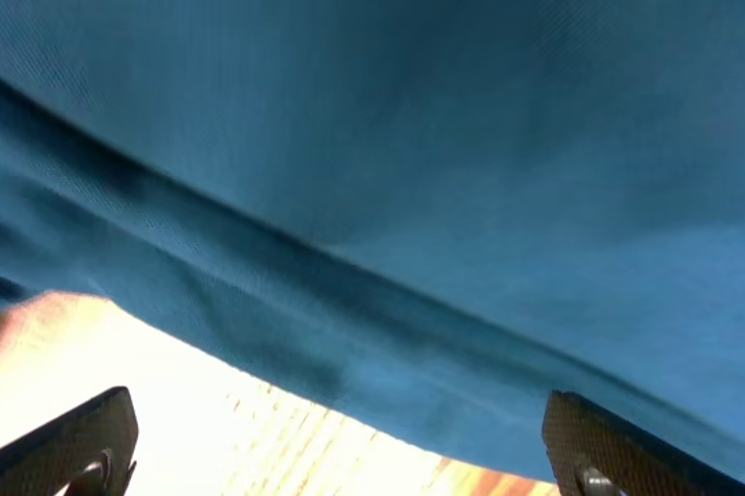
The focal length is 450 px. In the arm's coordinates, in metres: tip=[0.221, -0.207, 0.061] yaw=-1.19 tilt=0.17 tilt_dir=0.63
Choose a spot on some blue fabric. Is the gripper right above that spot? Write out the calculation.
Blue fabric: at (433, 200)
Spot straight below the gripper: (356, 301)
Error right in the image ≈ 0.024 m
Error up in the image ≈ 0.036 m
Image right, in the arm's axes = (cos(yaw), sin(yaw)) = (cos(-1.19), sin(-1.19)) = (0.372, -0.928)
Image up, in the arm's axes = (-sin(yaw), cos(yaw)) = (0.928, 0.372)
Move = error right × image right + error up × image up = 0.024 × (0.372, -0.928) + 0.036 × (0.928, 0.372) = (0.042, -0.009) m
Goal = tip + move = (0.221, -0.207) + (0.042, -0.009) = (0.263, -0.216) m
Distance to move = √(0.042² + (-0.009)²) = 0.043 m
Lined up (within 0.02 m)? 0.043 ≥ 0.02, so no
